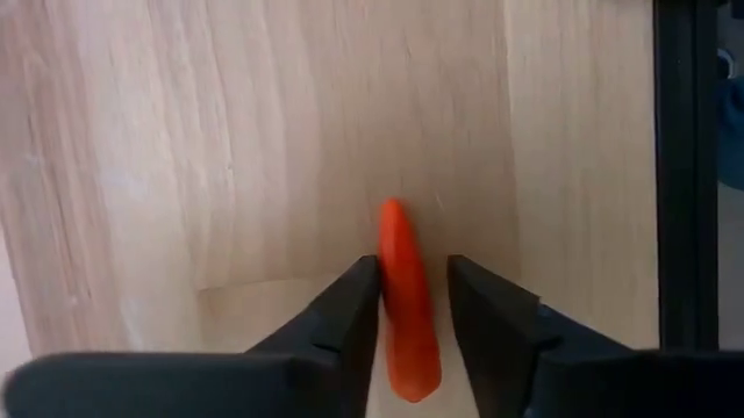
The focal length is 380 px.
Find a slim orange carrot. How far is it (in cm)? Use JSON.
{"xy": [406, 308], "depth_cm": 9.4}
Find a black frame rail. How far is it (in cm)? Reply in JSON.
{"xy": [686, 174], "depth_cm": 10.6}
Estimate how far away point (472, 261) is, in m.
0.10
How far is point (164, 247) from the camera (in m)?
0.10
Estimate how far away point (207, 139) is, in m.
0.09
